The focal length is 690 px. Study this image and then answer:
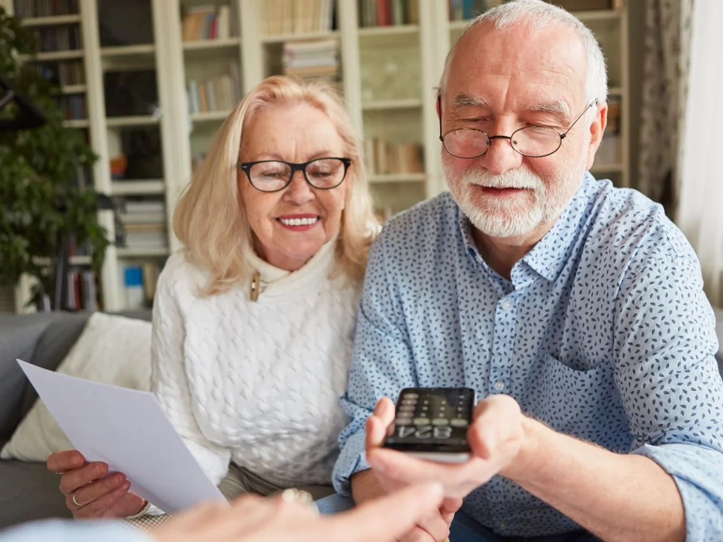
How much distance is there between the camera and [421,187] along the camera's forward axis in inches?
143

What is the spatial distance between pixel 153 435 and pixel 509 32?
72 cm

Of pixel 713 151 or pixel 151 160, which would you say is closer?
pixel 713 151

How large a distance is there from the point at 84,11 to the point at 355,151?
2996mm

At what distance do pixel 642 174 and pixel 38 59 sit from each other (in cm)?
322

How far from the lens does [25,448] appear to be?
180cm

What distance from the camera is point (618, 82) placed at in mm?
3423

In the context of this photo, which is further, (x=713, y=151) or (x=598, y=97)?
(x=713, y=151)

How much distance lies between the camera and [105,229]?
3.33m

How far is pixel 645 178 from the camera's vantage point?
321 centimetres

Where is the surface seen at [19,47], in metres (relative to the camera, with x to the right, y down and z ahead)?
(-1.47, -0.96, 3.01)

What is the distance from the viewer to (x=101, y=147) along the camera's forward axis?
3.82 metres

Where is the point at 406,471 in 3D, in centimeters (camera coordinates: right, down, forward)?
(4, 18, 63)

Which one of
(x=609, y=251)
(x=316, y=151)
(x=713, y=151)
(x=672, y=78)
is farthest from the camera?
(x=672, y=78)

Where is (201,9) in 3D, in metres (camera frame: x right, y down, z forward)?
(-0.85, -1.39, 3.70)

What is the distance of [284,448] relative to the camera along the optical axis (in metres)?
1.26

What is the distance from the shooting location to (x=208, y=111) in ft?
12.3

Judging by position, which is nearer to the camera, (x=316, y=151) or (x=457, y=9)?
(x=316, y=151)

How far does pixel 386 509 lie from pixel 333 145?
89 cm

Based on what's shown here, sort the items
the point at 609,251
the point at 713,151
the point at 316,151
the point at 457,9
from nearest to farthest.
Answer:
the point at 609,251 → the point at 316,151 → the point at 713,151 → the point at 457,9

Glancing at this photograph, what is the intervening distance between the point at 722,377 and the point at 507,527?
1.45ft

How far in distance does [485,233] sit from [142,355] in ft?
3.55

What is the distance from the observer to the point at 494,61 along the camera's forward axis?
99cm
